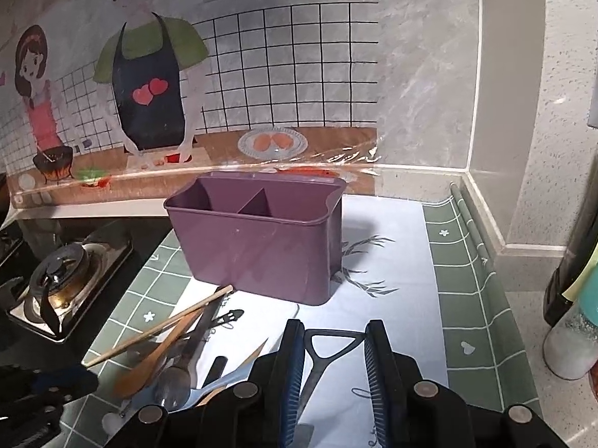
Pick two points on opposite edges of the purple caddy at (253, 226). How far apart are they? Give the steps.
Actual size ~ 13.8 cm
Edge pixels: (249, 292), (257, 171)
Size in pixels = sqrt((257 - 249)**2 + (292 - 171)**2) = 121 px
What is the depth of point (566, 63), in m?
0.187
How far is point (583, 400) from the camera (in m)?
0.208
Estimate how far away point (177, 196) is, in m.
0.330
